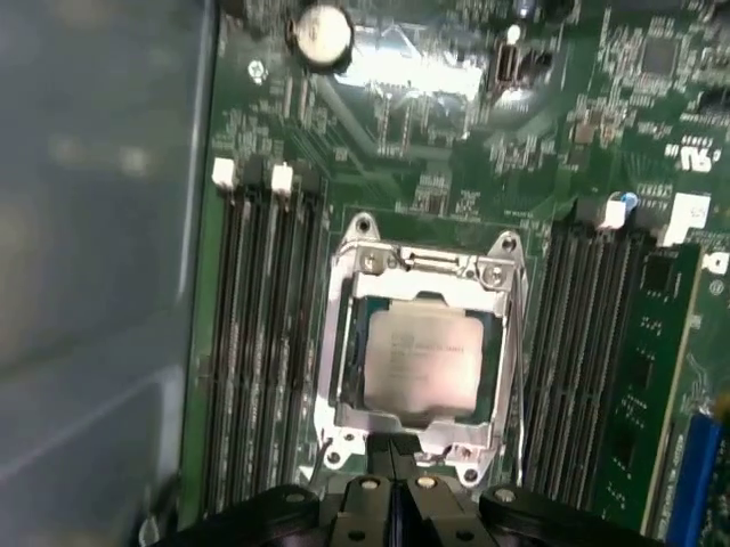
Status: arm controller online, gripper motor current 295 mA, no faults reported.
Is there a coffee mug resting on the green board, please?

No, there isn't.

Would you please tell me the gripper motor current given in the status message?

The gripper motor current is 295 mA.

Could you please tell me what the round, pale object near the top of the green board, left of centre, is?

It is a coin-cell battery.

check: width of the cpu at (422, 362) < 10 cm? (yes/no)

yes

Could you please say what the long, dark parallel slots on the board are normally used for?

Holding memory modules.

